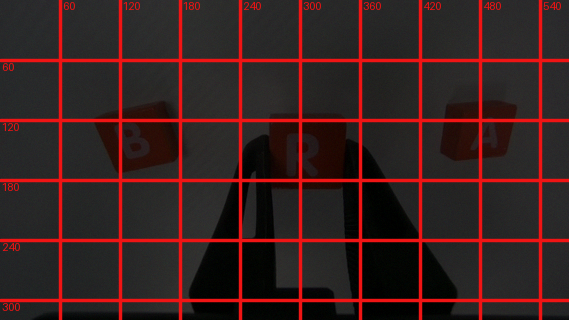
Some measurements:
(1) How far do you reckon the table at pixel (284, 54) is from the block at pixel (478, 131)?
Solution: 11.1 centimeters
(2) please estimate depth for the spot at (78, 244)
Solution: 17.1 centimeters
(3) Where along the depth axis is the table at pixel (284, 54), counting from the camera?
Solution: 14.4 centimeters
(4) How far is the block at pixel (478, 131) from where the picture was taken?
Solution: 15.2 centimeters
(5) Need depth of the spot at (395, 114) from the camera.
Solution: 16.0 centimeters
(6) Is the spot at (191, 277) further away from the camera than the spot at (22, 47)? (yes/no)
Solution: yes
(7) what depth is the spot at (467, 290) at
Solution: 21.4 centimeters
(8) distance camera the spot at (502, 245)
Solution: 20.1 centimeters
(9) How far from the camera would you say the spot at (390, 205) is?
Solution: 9.0 centimeters
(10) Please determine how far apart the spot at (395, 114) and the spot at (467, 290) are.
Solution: 15.6 centimeters
